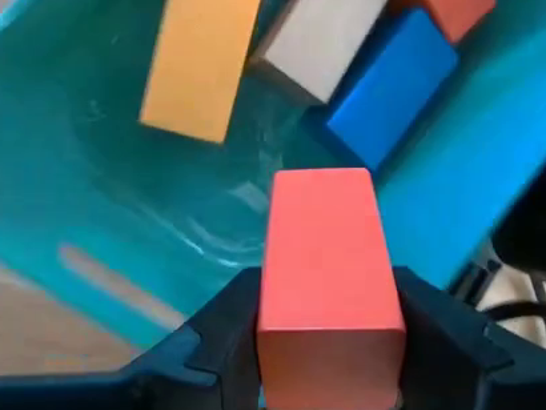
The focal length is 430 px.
Prompt: Determine if the teal tray @ (37, 168) sits right or left of the red block @ (330, 332) in the picture. Format: JSON
Response: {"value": "left"}

Prompt: The teal tray @ (37, 168): which way does the blue block @ (408, 61) have to move to get there, right or left? Format: JSON
Response: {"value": "left"}

Prompt: Regarding the picture, is the blue block @ (408, 61) down or up from the red block @ (330, 332)? Format: JSON
Response: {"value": "up"}

Prompt: Can you tell whether the blue block @ (408, 61) is farther from the camera or closer to it than the red block @ (330, 332)? Format: JSON
Response: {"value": "farther"}

